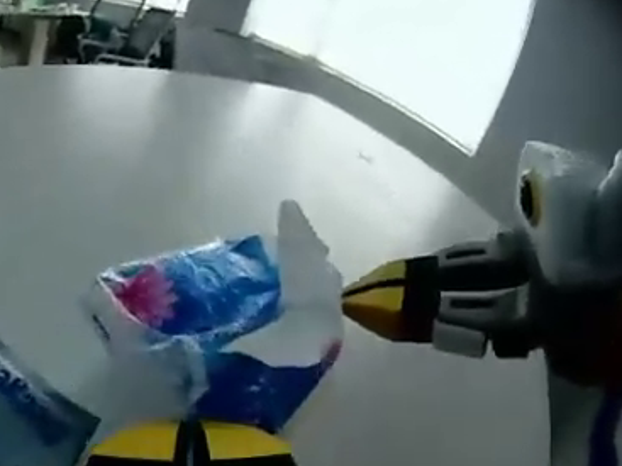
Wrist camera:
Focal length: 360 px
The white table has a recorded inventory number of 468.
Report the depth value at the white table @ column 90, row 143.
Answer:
13.8 inches
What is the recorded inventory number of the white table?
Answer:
The recorded inventory number of the white table is 468.
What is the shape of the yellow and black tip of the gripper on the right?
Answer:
Tapered to a point
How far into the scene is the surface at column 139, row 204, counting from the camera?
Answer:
11.8 inches
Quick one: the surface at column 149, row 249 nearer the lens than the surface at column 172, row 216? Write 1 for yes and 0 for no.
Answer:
1
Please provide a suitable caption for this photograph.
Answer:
Yellow-tipped robotic grippers work around a colourful plastic package on a white table.
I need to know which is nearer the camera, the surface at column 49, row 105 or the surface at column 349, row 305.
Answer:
The surface at column 349, row 305
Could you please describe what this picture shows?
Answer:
The picture shows a crumpled blue and white plastic package with a pink flower design on a white table, with a yellow-tipped gripper reaching in from the right and another visible at the bottom edge.
